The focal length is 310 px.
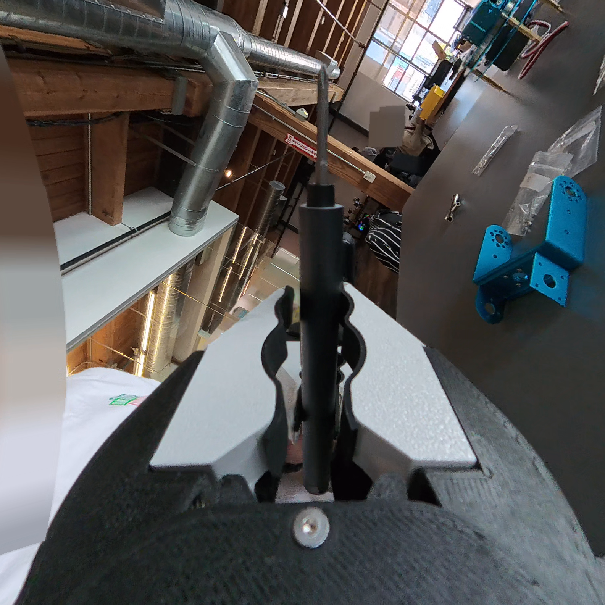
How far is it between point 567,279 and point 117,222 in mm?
3742

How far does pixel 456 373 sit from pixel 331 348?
52 millimetres

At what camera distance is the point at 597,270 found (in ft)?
0.495

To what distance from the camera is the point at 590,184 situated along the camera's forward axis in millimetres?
189

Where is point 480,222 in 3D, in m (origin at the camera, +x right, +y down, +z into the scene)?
(0.183, -0.080, 0.308)

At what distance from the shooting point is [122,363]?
437.9 centimetres

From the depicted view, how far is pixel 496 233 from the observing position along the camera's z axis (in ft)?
0.766

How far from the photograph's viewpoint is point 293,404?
0.158m

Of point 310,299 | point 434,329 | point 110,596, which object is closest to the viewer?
point 110,596

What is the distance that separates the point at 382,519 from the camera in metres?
0.049

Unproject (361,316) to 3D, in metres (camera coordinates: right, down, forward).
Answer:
(0.021, 0.005, 0.108)

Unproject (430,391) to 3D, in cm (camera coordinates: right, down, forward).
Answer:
(3.4, 2.3, 7.7)

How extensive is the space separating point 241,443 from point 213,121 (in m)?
3.354

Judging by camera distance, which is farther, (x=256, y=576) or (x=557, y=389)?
(x=557, y=389)

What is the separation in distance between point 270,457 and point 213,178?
11.693ft

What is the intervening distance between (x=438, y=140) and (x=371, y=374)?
10.008 ft

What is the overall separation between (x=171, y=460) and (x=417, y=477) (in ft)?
0.167

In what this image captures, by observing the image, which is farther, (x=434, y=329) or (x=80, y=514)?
(x=434, y=329)

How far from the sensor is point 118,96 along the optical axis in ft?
7.122

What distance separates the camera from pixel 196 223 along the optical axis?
3.602m

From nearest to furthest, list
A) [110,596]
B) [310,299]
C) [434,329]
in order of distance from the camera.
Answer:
[110,596] → [310,299] → [434,329]

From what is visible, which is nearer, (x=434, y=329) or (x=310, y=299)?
(x=310, y=299)

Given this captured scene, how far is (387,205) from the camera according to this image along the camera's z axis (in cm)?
367.6
